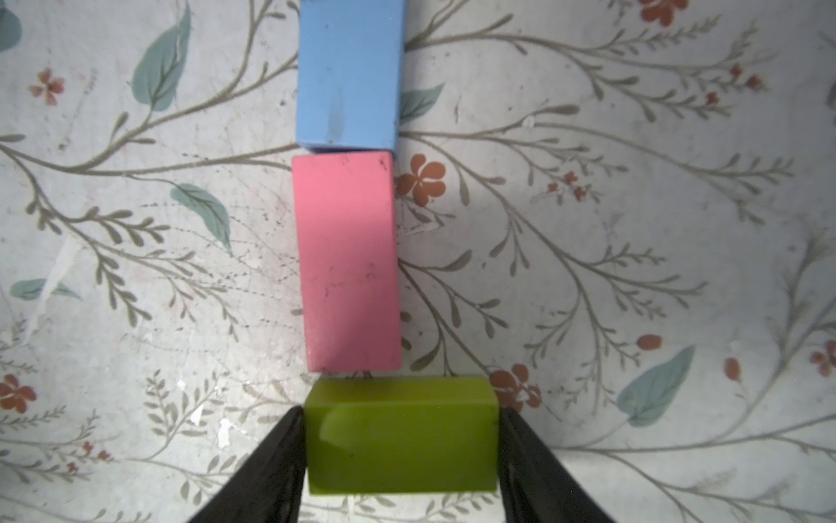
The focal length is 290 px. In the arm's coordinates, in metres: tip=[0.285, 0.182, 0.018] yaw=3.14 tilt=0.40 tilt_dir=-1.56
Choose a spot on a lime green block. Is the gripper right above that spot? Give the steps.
Lime green block: at (400, 439)
Going straight down, the gripper lands at: (407, 423)
Error right in the image ≈ -0.002 m
Error up in the image ≈ -0.001 m
Image right, in the arm's axes = (cos(yaw), sin(yaw)) = (cos(3.14), sin(3.14)) = (-1.000, 0.002)
Image up, in the arm's axes = (-sin(yaw), cos(yaw)) = (-0.002, -1.000)
Move = error right × image right + error up × image up = -0.002 × (-1.000, 0.002) + (-0.001) × (-0.002, -1.000) = (0.002, 0.001) m
Goal = tip + move = (0.285, 0.182) + (0.002, 0.001) = (0.287, 0.183) m
Length of the move = √(0.002² + 0.001²) = 0.002 m
Lined up (within 0.02 m)? 0.002 < 0.02, so yes
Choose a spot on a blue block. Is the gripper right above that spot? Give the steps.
Blue block: at (348, 76)
Going straight down, the gripper lands at: (407, 423)
Error right in the image ≈ -0.017 m
Error up in the image ≈ 0.098 m
Image right, in the arm's axes = (cos(yaw), sin(yaw)) = (cos(3.14), sin(3.14)) = (-1.000, 0.002)
Image up, in the arm's axes = (-sin(yaw), cos(yaw)) = (-0.002, -1.000)
Move = error right × image right + error up × image up = -0.017 × (-1.000, 0.002) + 0.098 × (-0.002, -1.000) = (0.017, -0.098) m
Goal = tip + move = (0.285, 0.182) + (0.017, -0.098) = (0.302, 0.084) m
Length of the move = √(0.017² + (-0.098)²) = 0.099 m
Lined up (within 0.02 m)? 0.099 ≥ 0.02, so no
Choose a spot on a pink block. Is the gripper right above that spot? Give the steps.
Pink block: at (348, 263)
Going straight down, the gripper lands at: (407, 423)
Error right in the image ≈ -0.018 m
Error up in the image ≈ 0.049 m
Image right, in the arm's axes = (cos(yaw), sin(yaw)) = (cos(3.14), sin(3.14)) = (-1.000, 0.002)
Image up, in the arm's axes = (-sin(yaw), cos(yaw)) = (-0.002, -1.000)
Move = error right × image right + error up × image up = -0.018 × (-1.000, 0.002) + 0.049 × (-0.002, -1.000) = (0.018, -0.049) m
Goal = tip + move = (0.285, 0.182) + (0.018, -0.049) = (0.303, 0.133) m
Length of the move = √(0.018² + (-0.049)²) = 0.052 m
Lined up (within 0.02 m)? 0.052 ≥ 0.02, so no
